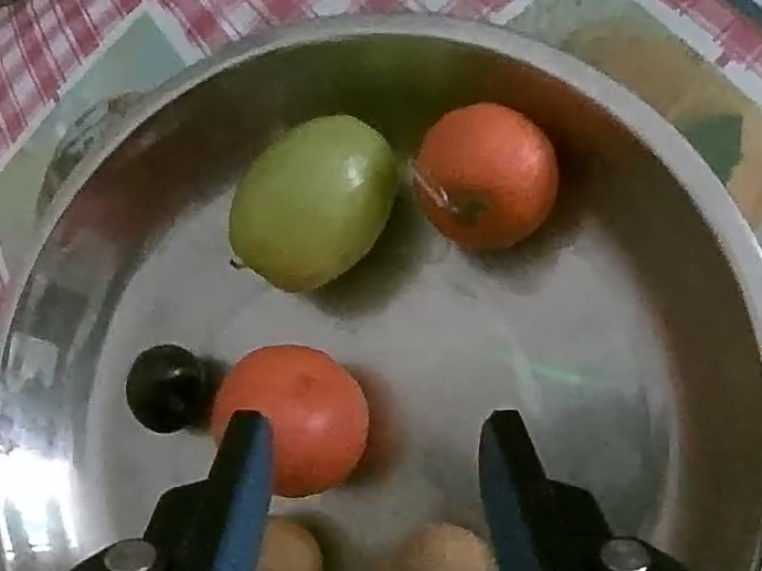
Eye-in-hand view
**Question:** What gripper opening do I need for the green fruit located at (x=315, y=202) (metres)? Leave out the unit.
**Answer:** 0.039

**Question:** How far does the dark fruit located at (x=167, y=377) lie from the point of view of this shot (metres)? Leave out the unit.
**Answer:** 0.194

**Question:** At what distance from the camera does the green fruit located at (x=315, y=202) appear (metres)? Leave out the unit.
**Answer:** 0.174

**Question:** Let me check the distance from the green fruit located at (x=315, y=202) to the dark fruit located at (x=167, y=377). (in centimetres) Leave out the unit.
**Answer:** 7.1

